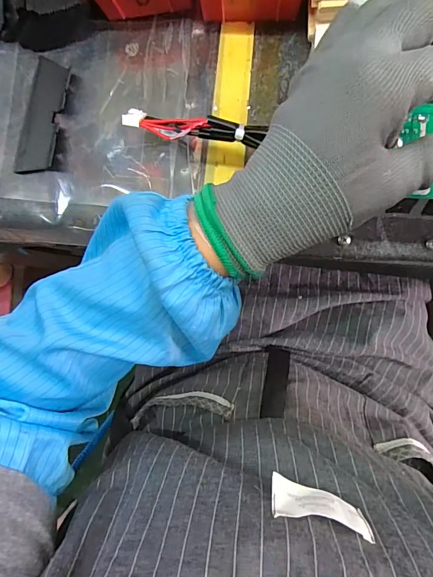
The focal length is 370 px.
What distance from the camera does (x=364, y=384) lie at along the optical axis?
43.1 cm

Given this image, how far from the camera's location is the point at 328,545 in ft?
0.561

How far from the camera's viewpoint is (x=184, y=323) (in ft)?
0.660

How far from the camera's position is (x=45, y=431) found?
0.232 meters

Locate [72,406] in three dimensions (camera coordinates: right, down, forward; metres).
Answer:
(-0.104, 0.086, 0.264)

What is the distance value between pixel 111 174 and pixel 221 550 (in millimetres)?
292

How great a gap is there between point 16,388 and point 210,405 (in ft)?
0.600

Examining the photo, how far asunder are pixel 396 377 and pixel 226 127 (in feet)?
1.144

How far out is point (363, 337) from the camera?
432 millimetres

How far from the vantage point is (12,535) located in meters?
0.192

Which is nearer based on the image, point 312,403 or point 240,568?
point 240,568

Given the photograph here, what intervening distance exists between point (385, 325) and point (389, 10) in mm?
345

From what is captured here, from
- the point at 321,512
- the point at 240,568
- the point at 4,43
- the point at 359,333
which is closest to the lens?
the point at 240,568

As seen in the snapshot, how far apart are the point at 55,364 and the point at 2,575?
10.2 centimetres

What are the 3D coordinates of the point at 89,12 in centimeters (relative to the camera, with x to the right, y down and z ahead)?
(-11.1, -24.1, 31.9)

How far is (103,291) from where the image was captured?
21.4cm

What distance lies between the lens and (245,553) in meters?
0.165

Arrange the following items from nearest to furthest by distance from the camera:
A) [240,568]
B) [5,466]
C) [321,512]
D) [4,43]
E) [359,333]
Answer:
[240,568] < [321,512] < [5,466] < [4,43] < [359,333]

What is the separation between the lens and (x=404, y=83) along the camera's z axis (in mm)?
153

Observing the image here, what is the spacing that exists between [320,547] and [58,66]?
0.416m

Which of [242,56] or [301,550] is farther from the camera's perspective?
[242,56]

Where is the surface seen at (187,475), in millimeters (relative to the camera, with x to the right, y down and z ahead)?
(-17, 113, 220)

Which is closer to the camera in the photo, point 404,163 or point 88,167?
point 404,163
